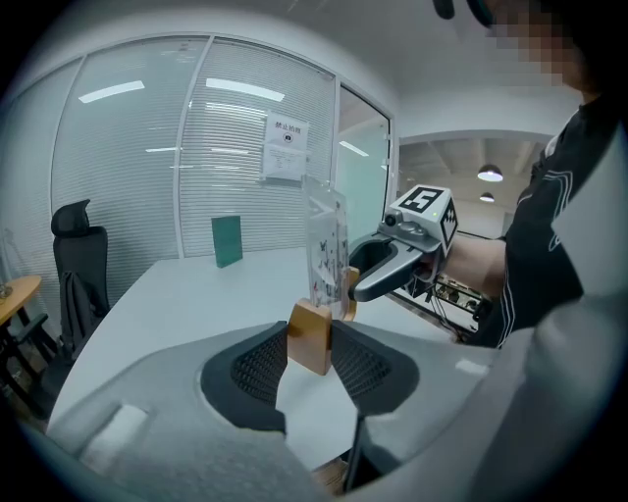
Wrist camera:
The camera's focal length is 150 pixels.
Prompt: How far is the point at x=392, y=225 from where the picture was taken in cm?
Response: I'd say 20.3 cm.

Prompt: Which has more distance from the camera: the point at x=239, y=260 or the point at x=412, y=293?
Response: That would be the point at x=239, y=260.

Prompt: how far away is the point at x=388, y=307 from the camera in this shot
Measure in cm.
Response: Estimated at 47.9 cm.

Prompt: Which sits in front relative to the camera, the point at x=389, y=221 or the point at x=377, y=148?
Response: I'd say the point at x=389, y=221.

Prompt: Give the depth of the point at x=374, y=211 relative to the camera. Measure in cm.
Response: It's roughly 178.5 cm from the lens.

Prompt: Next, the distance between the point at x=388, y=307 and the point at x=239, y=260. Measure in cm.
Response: 77.4 cm

